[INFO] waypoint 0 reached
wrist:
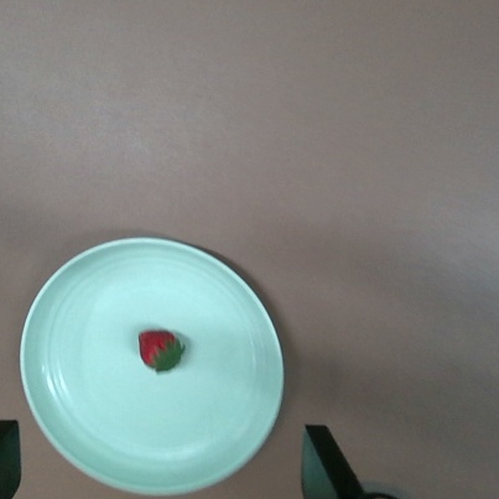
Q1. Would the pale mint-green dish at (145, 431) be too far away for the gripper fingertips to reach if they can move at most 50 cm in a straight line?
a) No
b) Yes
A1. a

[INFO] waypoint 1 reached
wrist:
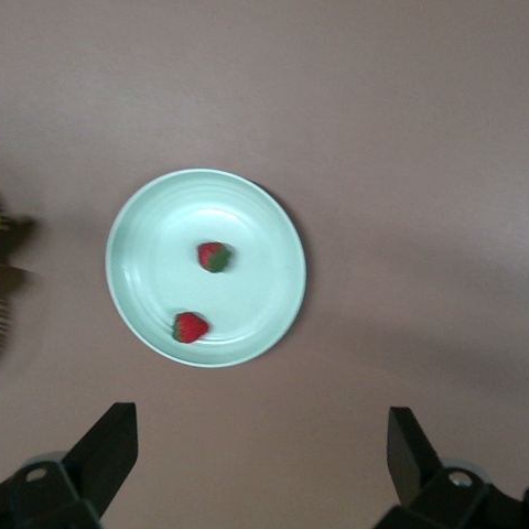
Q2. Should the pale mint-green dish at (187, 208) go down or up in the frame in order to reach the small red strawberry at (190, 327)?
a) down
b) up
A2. a

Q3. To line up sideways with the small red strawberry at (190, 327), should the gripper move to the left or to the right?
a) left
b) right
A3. a

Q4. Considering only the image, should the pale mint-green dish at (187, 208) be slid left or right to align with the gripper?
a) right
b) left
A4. a

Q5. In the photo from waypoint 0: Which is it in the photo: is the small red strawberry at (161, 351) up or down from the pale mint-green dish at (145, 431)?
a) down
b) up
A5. b

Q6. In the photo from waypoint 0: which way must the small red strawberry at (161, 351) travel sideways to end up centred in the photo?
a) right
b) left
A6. a

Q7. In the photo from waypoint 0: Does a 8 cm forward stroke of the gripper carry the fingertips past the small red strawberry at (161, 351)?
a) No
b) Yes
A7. a

